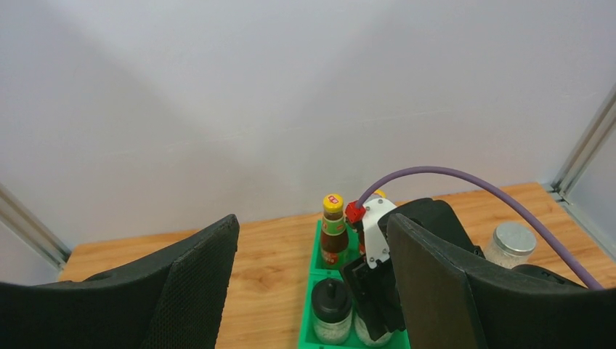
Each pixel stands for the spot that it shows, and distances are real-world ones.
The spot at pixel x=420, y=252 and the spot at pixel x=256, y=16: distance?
0.442 meters.
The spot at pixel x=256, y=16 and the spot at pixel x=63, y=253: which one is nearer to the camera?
The spot at pixel x=256, y=16.
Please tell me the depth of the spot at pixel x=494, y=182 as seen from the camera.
0.750 meters.
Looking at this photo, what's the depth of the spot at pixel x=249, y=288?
0.608 meters.
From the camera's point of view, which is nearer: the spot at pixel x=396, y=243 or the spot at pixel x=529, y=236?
The spot at pixel x=396, y=243.
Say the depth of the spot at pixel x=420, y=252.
0.106 meters.
